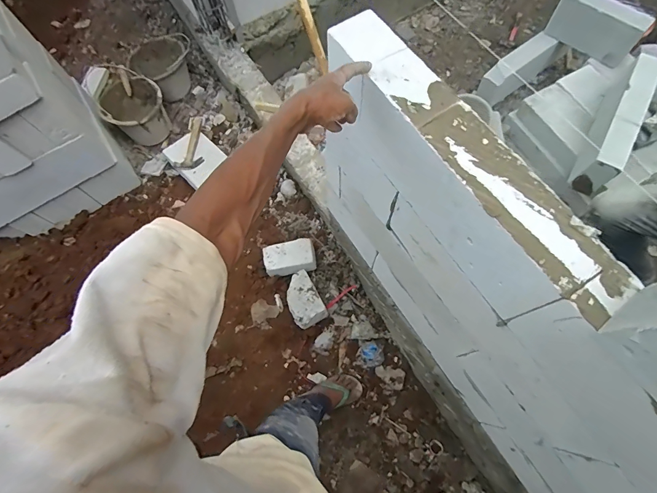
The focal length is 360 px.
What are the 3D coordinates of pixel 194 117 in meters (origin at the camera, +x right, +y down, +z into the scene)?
(-0.685, -0.658, 1.845)

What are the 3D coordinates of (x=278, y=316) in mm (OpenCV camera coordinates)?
(-208, 288, 1488)

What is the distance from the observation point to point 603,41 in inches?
68.79

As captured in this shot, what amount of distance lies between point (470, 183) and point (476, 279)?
208mm

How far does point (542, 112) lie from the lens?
173.0 cm

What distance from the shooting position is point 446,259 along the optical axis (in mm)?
736

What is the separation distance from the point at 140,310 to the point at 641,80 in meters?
1.970

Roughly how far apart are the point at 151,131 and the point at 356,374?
4.927 ft

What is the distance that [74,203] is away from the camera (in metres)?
1.646

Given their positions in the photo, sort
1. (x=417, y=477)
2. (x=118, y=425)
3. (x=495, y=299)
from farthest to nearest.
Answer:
1. (x=417, y=477)
2. (x=495, y=299)
3. (x=118, y=425)

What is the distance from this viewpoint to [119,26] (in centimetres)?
223.0

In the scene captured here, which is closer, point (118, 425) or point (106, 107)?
point (118, 425)

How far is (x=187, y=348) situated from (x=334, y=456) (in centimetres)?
130.8

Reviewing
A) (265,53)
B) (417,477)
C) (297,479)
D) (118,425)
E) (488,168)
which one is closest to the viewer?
(118,425)

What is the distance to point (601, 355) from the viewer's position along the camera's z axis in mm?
476

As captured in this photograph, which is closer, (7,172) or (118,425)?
(118,425)

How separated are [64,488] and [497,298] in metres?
0.638

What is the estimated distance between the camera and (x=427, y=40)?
2.236 m

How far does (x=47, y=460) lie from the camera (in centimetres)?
15.6

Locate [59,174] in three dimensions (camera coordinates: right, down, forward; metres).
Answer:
(-1.118, -0.300, 1.499)

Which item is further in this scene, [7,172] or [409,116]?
[7,172]

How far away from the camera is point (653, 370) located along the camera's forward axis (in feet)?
1.328

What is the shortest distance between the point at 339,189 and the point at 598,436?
847 millimetres
